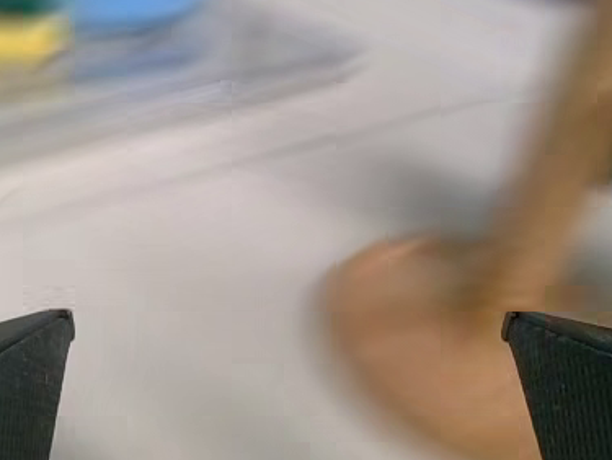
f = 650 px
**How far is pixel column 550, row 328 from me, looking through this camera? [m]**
0.10 metres

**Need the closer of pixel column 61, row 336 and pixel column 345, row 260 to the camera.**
Pixel column 61, row 336

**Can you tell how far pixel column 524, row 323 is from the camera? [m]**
0.10 metres

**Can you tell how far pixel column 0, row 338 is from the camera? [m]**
0.08 metres

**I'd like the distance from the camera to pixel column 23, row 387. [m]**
0.08 metres

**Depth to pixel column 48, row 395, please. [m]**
0.08 metres

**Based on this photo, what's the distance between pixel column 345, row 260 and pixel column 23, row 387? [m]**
0.23 metres

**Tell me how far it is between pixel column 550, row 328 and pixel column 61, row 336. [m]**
0.07 metres

